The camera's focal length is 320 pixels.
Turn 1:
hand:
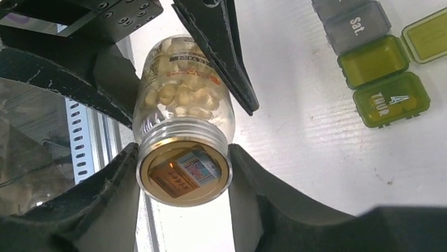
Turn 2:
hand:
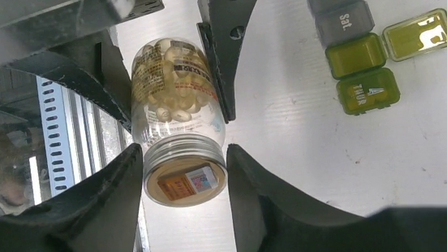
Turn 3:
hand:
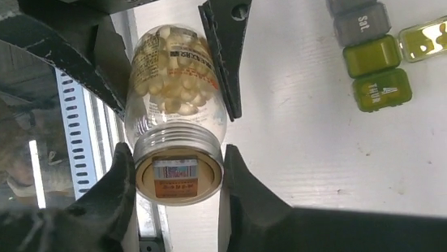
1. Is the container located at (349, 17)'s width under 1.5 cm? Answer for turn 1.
no
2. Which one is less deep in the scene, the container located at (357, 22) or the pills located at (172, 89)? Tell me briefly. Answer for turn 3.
The pills are nearer.
